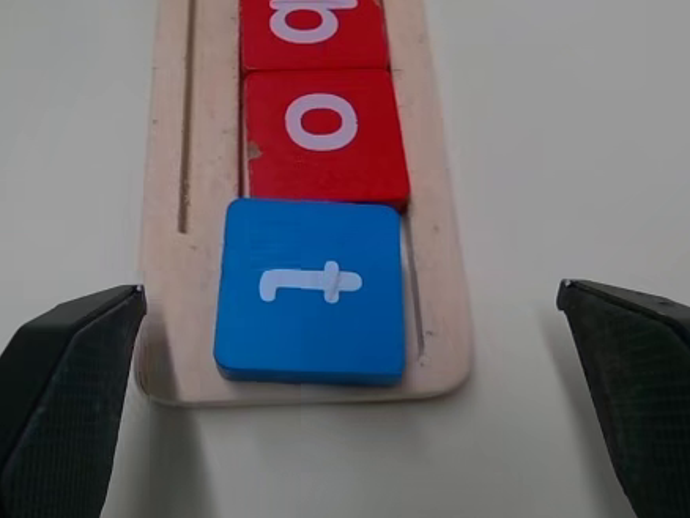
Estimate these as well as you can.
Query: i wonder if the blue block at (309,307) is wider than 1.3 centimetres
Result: yep
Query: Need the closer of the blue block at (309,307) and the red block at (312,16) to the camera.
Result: the blue block
